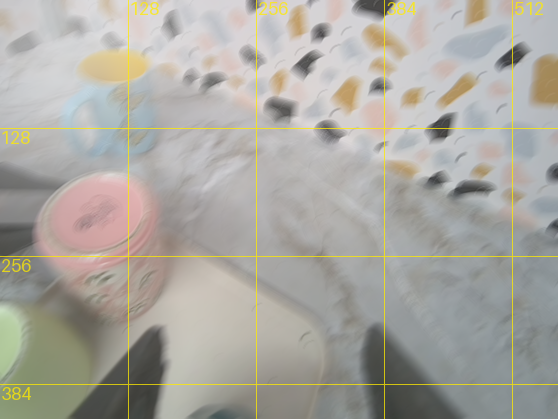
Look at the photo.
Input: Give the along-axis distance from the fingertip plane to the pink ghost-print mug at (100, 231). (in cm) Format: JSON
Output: {"answer_cm": 12.0}
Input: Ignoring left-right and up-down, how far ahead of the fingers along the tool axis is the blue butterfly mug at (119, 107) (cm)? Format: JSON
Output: {"answer_cm": 30.4}
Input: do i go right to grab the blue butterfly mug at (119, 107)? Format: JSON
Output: {"answer": false}
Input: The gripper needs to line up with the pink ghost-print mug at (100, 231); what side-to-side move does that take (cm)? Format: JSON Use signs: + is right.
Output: {"right_cm": -12.1}
